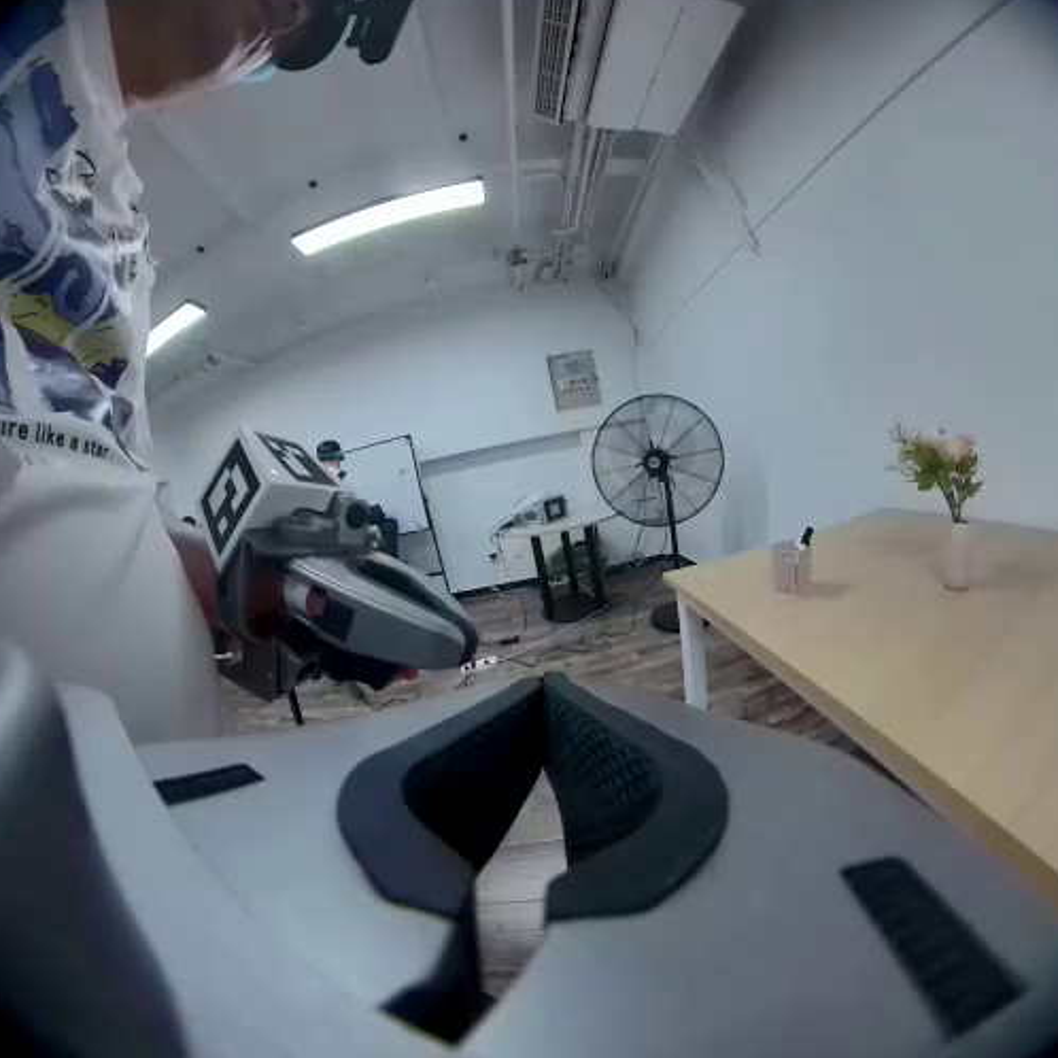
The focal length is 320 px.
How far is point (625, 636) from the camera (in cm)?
190.3
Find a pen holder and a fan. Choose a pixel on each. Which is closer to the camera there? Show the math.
Pen holder: pixel (791, 568), depth ≈ 54.9 cm
Fan: pixel (659, 449), depth ≈ 185.5 cm
Comparison: 54.9 < 185.5
Answer: pen holder
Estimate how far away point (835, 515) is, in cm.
116.9
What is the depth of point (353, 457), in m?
2.722
